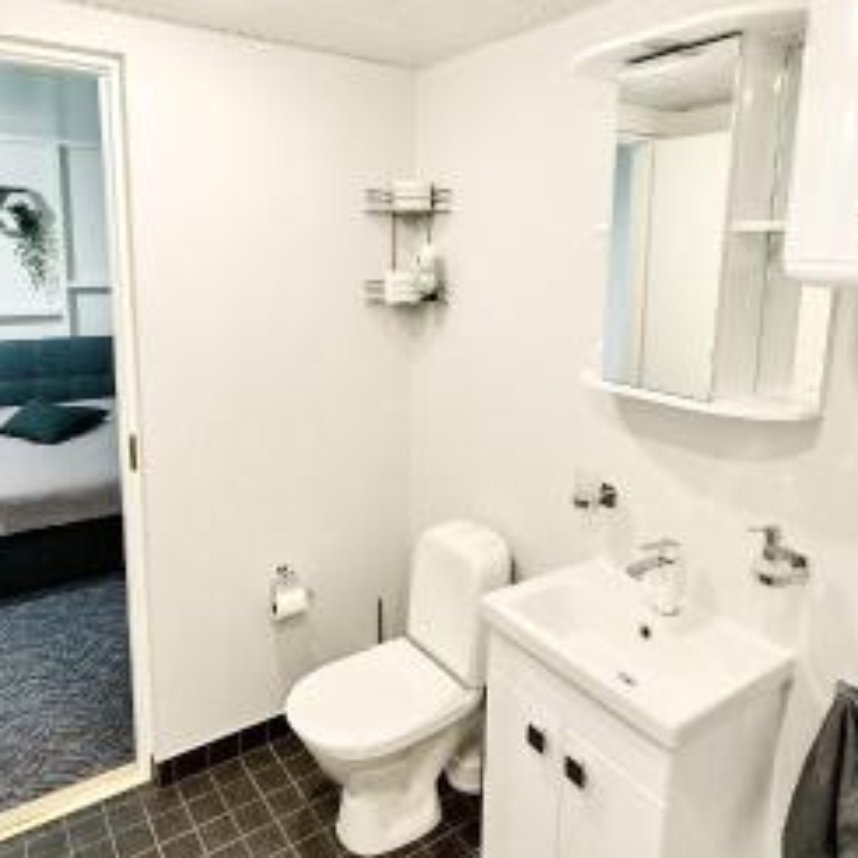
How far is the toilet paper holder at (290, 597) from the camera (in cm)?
236.1
